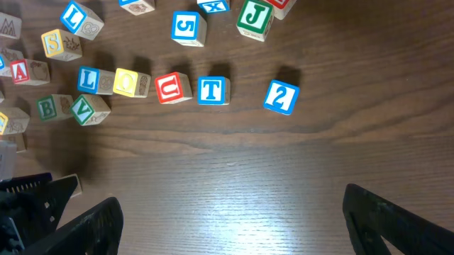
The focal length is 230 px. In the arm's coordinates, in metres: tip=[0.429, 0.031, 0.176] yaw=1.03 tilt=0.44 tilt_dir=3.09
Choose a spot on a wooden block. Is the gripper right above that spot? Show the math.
Wooden block: at (60, 42)
Spot straight below the gripper: (259, 149)
Error right in the picture ≈ -0.247 m
Error up in the picture ≈ 0.133 m
Picture right, in the arm's axes = (cos(yaw), sin(yaw)) = (cos(1.03), sin(1.03)) = (0.515, 0.857)
Picture up, in the arm's axes = (-sin(yaw), cos(yaw)) = (-0.857, 0.515)
Move = error right × picture right + error up × picture up = -0.247 × (0.515, 0.857) + 0.133 × (-0.857, 0.515) = (-0.241, -0.143) m
New position = tip + move = (0.429, 0.031) + (-0.241, -0.143) = (0.188, -0.112) m
Distance to move = √((-0.241)² + (-0.143)²) = 0.280 m
Lined up (within 0.02 m)? 0.280 ≥ 0.02, so no
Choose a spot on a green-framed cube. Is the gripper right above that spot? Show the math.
Green-framed cube: at (54, 105)
Spot straight below the gripper: (259, 149)
Error right in the picture ≈ -0.265 m
Error up in the picture ≈ 0.054 m
Picture right, in the arm's axes = (cos(yaw), sin(yaw)) = (cos(1.03), sin(1.03)) = (0.515, 0.857)
Picture up, in the arm's axes = (-sin(yaw), cos(yaw)) = (-0.857, 0.515)
Move = error right × picture right + error up × picture up = -0.265 × (0.515, 0.857) + 0.054 × (-0.857, 0.515) = (-0.183, -0.199) m
New position = tip + move = (0.429, 0.031) + (-0.183, -0.199) = (0.246, -0.168) m
Distance to move = √((-0.183)² + (-0.199)²) = 0.270 m
Lined up (within 0.02 m)? 0.270 ≥ 0.02, so no
